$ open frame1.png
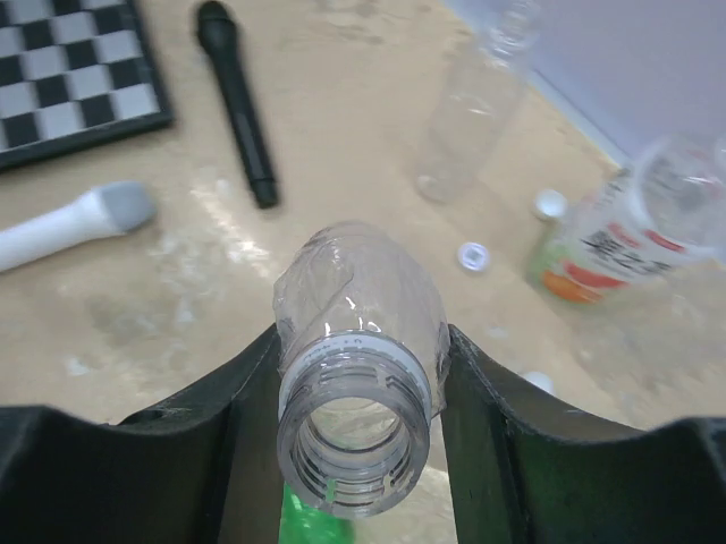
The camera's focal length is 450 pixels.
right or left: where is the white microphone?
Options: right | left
left
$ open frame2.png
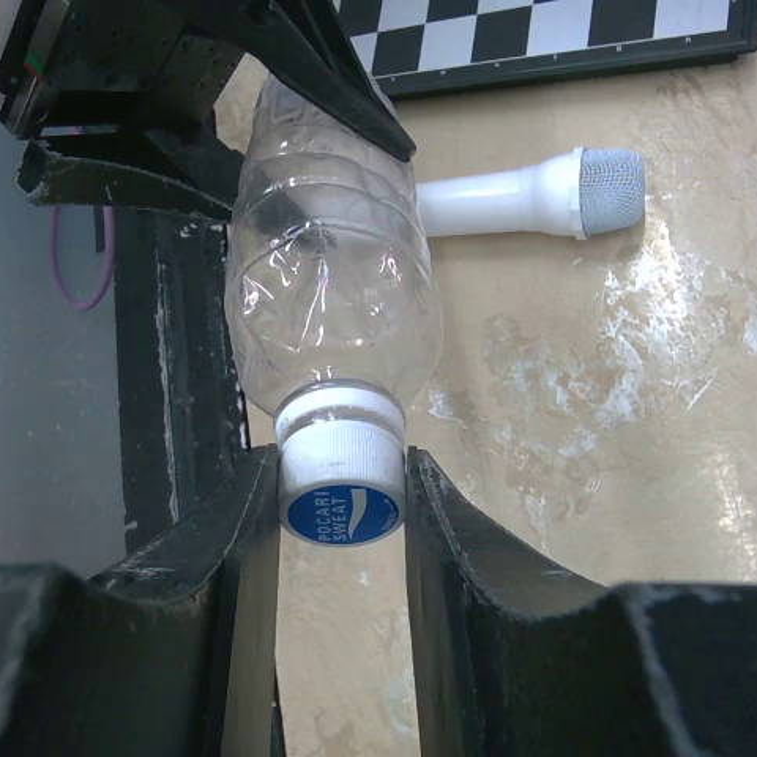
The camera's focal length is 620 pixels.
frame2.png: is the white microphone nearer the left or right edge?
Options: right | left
right
